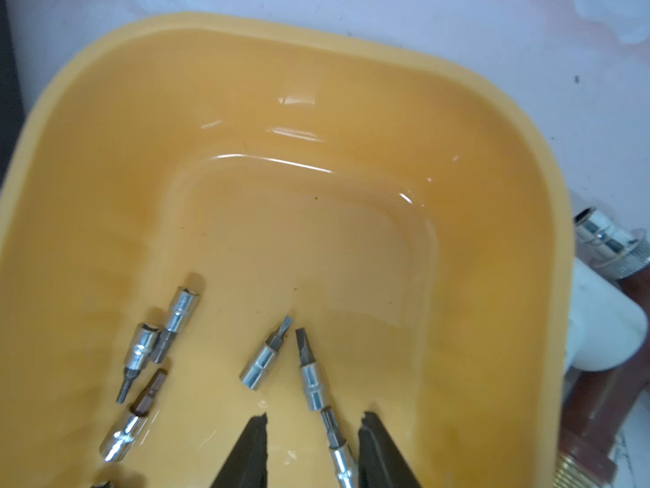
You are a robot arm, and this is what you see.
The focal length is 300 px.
end effector aim correction toward the yellow box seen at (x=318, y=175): 0.3 cm to the right, 5.4 cm up
distance, fingertips to the brown tap fitting: 12.3 cm
the yellow box along-axis offset from the gripper tips: 8.8 cm
